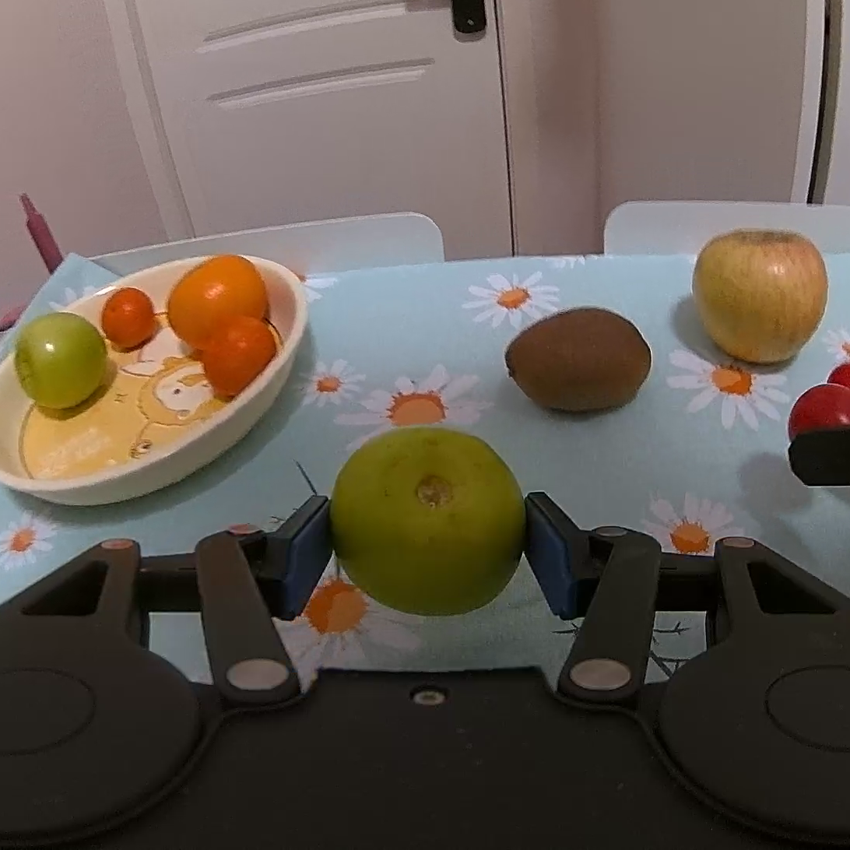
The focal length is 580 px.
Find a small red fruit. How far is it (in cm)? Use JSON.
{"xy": [830, 405], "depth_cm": 15.8}
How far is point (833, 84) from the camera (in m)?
0.323
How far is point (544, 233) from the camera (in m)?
1.251
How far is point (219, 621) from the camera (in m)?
0.072
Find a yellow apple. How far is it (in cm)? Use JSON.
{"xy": [761, 286], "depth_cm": 22.4}
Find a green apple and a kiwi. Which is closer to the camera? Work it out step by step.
Green apple: pixel (428, 518), depth ≈ 12.5 cm
Kiwi: pixel (580, 360), depth ≈ 23.0 cm
Depths: 12.5 < 23.0
Closer to the camera: green apple
